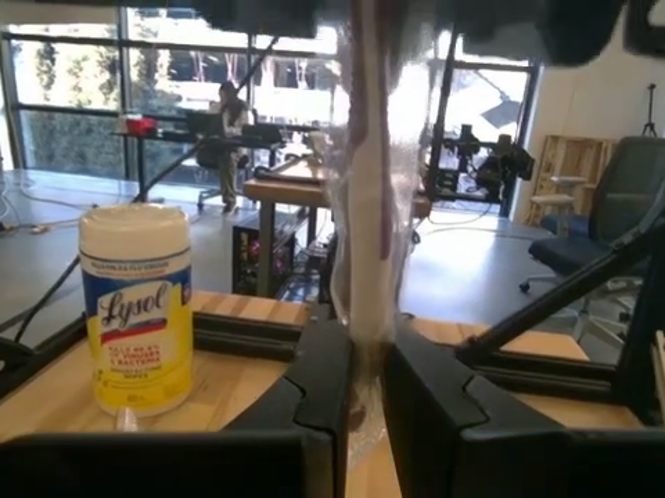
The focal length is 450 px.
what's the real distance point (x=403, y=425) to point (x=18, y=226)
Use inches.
173.2
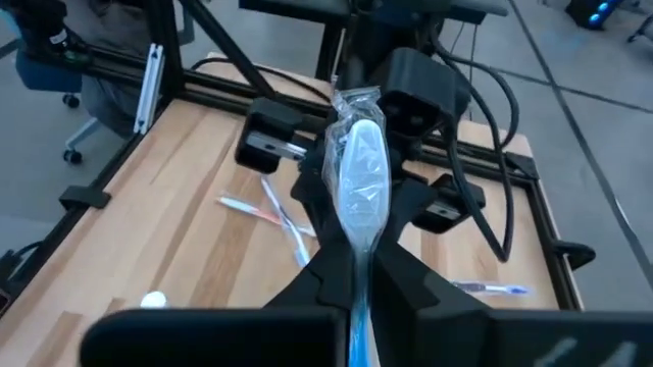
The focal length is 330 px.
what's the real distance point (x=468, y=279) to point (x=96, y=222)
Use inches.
21.6
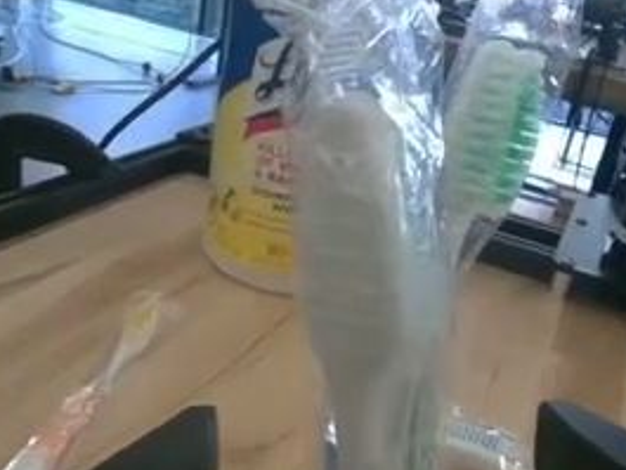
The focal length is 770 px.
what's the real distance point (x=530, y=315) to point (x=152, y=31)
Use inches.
193.8
